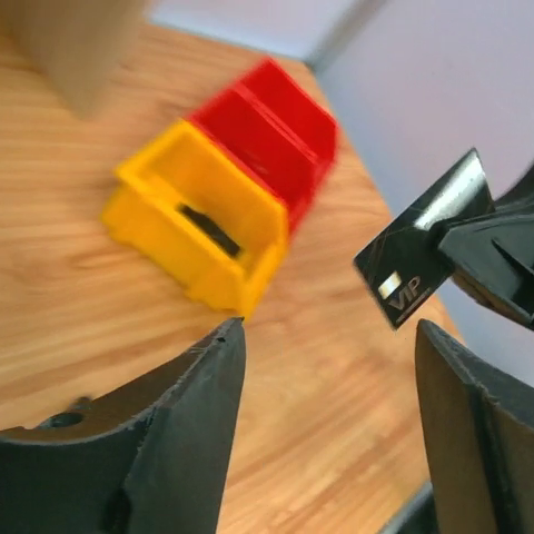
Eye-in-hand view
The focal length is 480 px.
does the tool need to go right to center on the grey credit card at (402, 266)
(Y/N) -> Y
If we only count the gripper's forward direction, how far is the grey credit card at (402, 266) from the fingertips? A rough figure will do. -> 0.07 m
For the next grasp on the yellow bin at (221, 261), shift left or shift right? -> Left
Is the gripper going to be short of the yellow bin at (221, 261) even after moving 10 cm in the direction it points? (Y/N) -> Y
